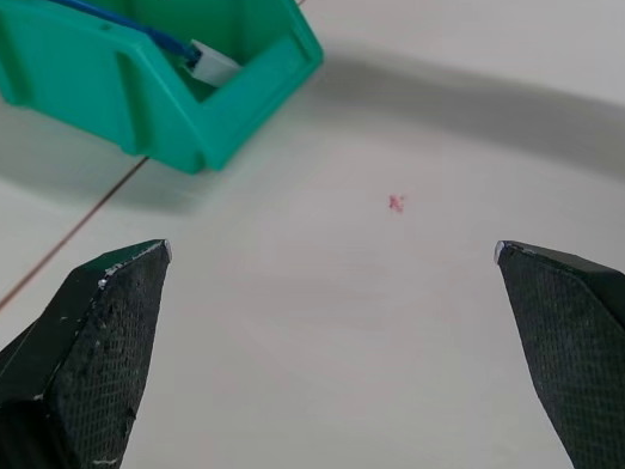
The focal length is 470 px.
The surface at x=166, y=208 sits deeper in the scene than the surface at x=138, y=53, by 4.8 cm.
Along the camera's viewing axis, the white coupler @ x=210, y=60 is 27.2 cm out.
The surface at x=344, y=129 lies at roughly 28.3 cm from the camera.
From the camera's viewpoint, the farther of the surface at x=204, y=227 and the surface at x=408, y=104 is the surface at x=408, y=104.
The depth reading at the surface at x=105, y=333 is 6.8 cm.
